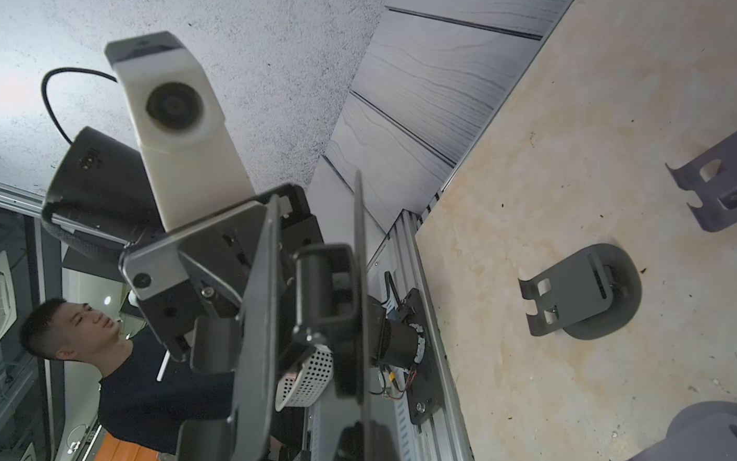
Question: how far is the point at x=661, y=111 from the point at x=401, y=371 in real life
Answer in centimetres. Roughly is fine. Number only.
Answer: 44

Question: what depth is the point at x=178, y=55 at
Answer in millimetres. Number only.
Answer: 138

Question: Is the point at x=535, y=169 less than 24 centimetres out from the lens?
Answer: Nope

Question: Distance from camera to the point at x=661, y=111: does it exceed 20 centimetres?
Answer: Yep

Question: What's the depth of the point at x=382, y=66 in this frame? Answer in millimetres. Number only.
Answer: 572

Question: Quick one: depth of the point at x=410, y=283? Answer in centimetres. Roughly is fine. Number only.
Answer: 62

